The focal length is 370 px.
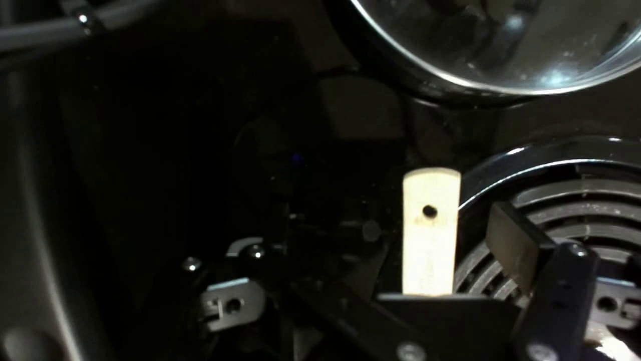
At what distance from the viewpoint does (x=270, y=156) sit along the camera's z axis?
0.683 ft

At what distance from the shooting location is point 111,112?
0.685 feet

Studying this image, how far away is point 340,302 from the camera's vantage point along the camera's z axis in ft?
0.283

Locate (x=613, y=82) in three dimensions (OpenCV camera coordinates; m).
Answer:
(0.159, -0.054, 0.200)

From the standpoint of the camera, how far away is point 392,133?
8.10 inches

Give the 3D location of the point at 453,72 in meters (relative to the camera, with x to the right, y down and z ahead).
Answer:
(0.061, -0.051, 0.170)

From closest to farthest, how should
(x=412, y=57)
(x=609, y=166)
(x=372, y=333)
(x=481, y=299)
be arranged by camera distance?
(x=372, y=333) < (x=481, y=299) < (x=412, y=57) < (x=609, y=166)

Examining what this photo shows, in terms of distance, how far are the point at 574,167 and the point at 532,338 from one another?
16.2cm

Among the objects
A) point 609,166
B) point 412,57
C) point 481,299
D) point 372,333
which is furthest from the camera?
point 609,166

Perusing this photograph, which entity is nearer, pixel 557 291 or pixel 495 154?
pixel 557 291

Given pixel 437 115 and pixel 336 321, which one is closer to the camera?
pixel 336 321

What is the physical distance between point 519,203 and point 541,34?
0.276ft

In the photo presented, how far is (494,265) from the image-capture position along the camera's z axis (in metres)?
0.196

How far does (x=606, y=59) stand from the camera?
174 millimetres

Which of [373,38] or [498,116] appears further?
[498,116]

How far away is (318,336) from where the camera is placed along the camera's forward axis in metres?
0.090

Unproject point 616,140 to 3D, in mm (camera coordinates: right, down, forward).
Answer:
(160, -23, 200)

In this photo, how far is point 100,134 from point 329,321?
7.52 inches

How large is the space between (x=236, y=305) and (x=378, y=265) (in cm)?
11.3

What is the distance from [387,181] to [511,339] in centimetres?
13.6

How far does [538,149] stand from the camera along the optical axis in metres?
0.202

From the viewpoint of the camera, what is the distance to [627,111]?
0.660 ft

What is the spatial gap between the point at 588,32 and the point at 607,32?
0.034 feet
